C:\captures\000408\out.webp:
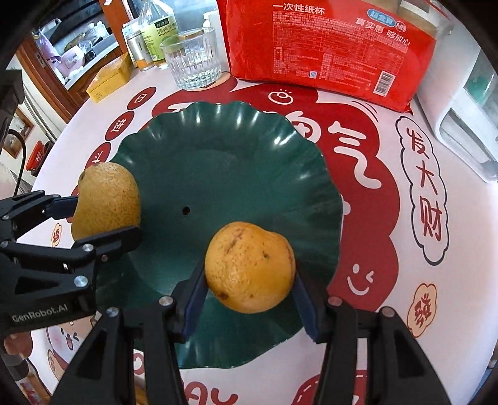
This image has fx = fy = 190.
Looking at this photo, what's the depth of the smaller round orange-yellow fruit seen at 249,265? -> It's 8.9 cm away.
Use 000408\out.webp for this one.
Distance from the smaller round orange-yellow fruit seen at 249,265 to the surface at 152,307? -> That's roughly 5.0 cm.
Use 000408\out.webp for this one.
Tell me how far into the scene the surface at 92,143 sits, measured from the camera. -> 22.1 cm.
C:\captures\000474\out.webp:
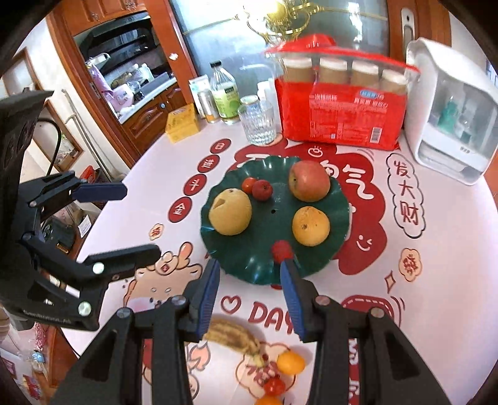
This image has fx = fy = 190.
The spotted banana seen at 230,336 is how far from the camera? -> It's 19.7 cm away.
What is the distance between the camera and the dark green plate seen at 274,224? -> About 30.0 cm from the camera.
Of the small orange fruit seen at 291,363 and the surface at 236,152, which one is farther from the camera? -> I'd go with the surface at 236,152.
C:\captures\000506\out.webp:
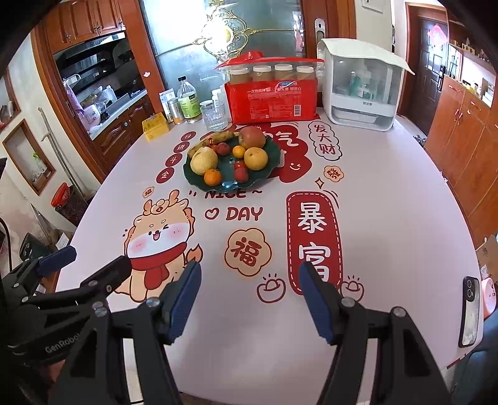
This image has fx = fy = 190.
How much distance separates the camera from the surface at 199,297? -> That's 28.1 cm.
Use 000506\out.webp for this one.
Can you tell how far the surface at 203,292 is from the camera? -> 28.6 cm, roughly.
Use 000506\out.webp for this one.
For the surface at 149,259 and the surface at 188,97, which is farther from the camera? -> The surface at 188,97 is more distant.
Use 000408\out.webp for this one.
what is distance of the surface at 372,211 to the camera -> It's 15.0 cm away.
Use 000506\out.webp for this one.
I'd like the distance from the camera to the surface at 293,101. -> About 50.4 cm.
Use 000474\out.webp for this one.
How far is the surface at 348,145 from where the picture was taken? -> About 37.2 cm.
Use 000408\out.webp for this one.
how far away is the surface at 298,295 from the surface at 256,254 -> That's roughly 3.3 cm.
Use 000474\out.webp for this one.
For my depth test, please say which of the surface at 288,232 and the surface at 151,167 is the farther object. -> I'd go with the surface at 151,167.
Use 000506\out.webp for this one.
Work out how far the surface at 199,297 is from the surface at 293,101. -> Around 57.5 cm.
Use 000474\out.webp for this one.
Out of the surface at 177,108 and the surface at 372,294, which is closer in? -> The surface at 372,294, by the look of it.
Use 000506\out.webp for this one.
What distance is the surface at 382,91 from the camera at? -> Depth: 38.9 cm.
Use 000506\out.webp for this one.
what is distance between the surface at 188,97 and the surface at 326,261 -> Roughly 68.5 cm in a straight line.
